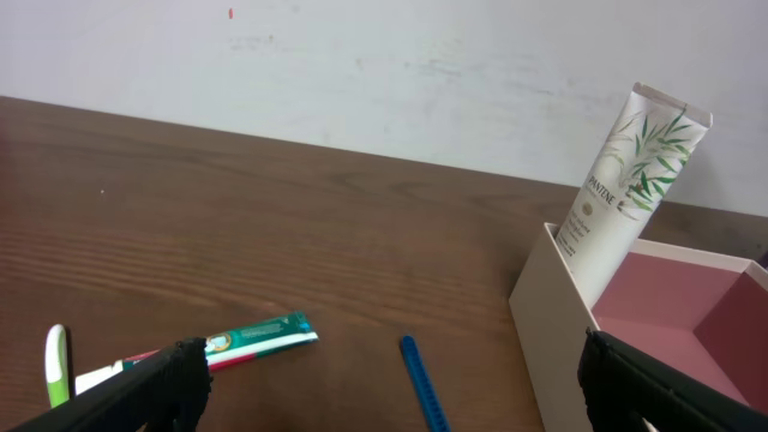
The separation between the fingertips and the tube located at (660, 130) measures 23.3cm.
